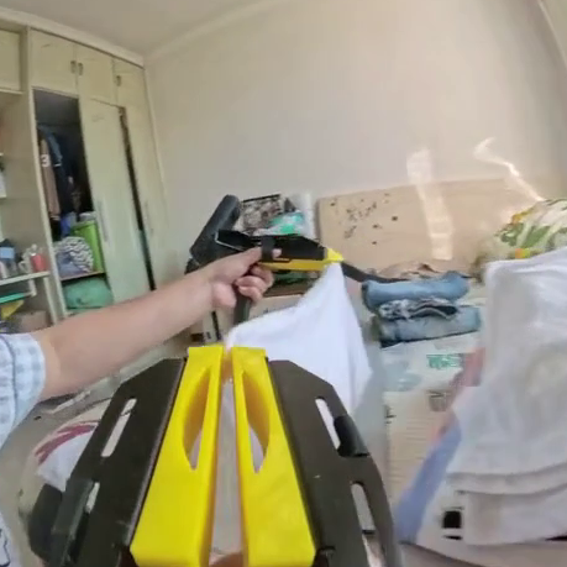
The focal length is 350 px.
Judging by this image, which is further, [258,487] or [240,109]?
[240,109]

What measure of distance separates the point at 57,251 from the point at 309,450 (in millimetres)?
2818

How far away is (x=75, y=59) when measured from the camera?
2440mm

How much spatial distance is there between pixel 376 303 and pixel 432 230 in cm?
180.8

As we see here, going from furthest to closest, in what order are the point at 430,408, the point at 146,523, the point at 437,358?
the point at 437,358
the point at 430,408
the point at 146,523

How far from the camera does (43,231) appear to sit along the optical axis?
2.163 metres

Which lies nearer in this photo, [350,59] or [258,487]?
[258,487]

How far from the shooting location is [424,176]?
2.566 m

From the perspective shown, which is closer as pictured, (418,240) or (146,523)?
(146,523)

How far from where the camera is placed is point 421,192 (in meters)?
2.536

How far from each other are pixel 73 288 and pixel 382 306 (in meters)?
2.441

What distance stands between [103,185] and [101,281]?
2.722 ft

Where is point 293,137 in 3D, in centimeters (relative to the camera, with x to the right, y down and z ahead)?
(10.7, -124.7, 291.1)

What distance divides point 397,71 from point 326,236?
4.911 ft

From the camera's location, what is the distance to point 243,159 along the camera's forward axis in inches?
121.51

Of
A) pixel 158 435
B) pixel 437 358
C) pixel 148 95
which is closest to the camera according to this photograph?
pixel 158 435

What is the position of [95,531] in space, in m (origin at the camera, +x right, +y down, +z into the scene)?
(-0.036, 0.047, 0.048)

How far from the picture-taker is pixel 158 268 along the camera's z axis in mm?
3178

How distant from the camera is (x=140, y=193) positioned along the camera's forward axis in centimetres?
306.9

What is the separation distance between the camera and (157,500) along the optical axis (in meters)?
0.058

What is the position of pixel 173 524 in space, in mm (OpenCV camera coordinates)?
(-20, 46, 53)

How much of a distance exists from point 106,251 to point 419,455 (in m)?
2.858

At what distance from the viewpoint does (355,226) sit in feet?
8.869
